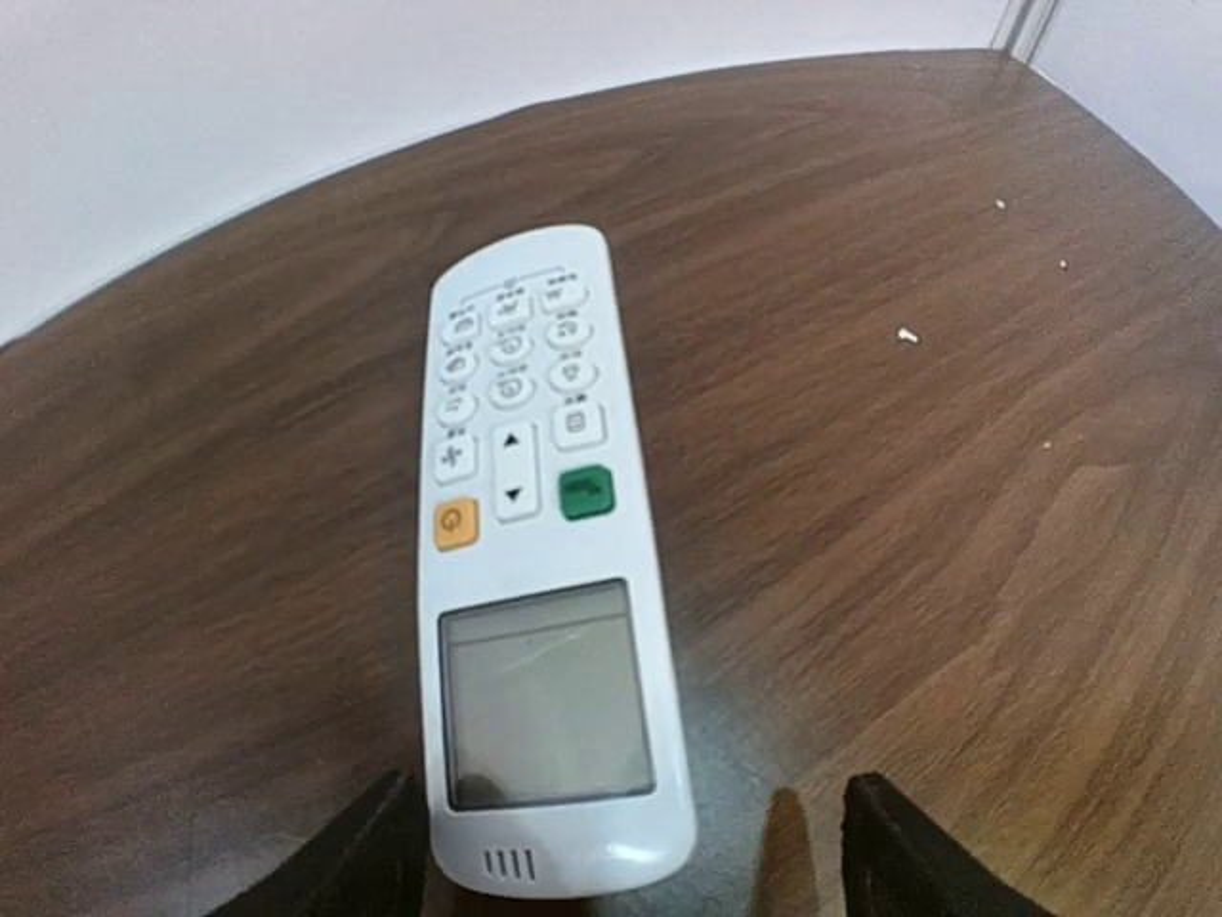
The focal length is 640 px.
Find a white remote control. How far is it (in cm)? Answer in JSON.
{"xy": [558, 782], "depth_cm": 9.4}
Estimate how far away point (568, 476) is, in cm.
11.7
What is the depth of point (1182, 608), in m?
0.139
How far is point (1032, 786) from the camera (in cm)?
11.6
